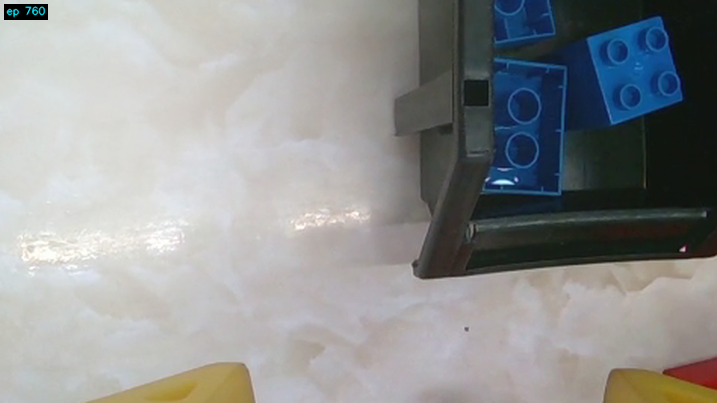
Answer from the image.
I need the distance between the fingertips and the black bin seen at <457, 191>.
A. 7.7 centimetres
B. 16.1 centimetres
A
